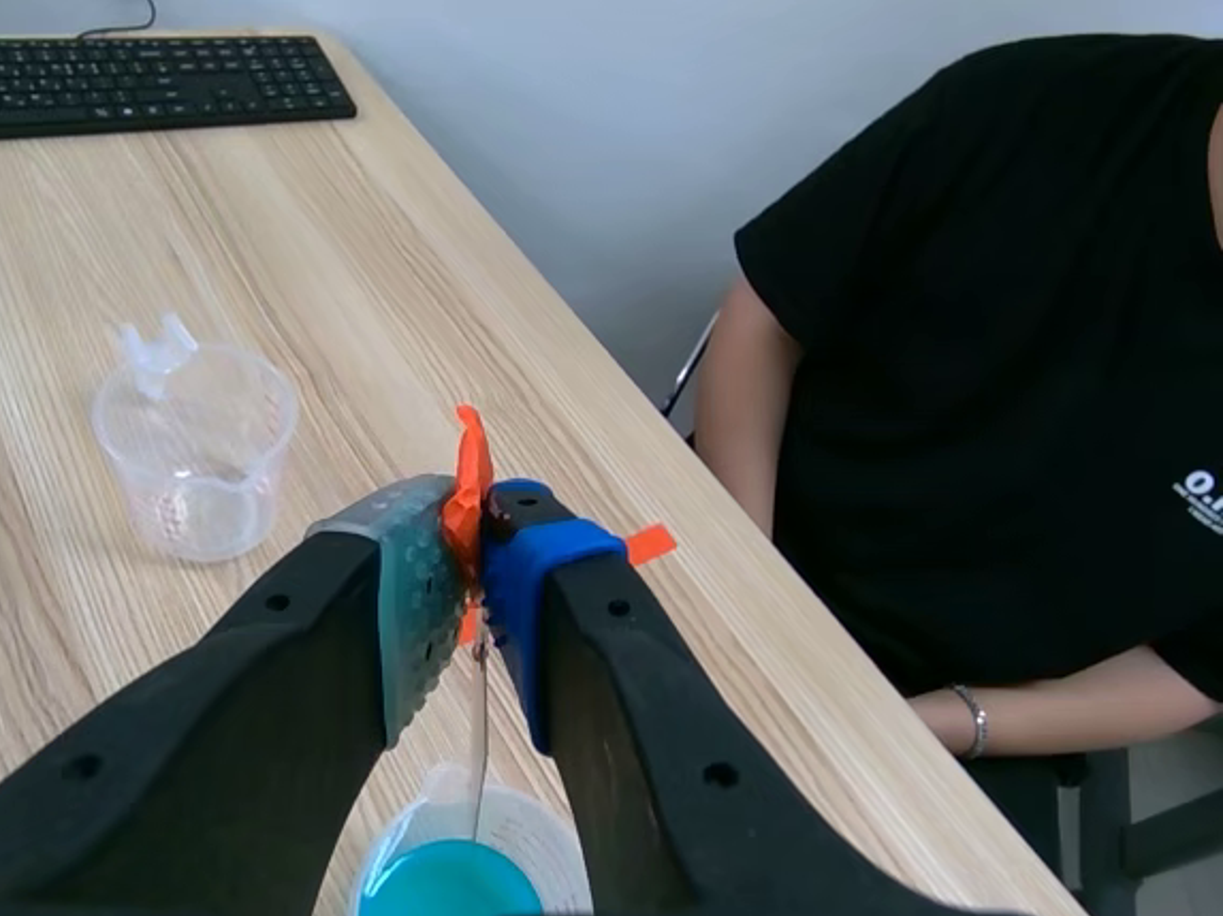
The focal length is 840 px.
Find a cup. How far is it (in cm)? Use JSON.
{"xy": [195, 419], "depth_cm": 46.7}
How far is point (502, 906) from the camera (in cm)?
36.2
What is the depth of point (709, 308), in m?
1.004
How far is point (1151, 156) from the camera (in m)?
0.530
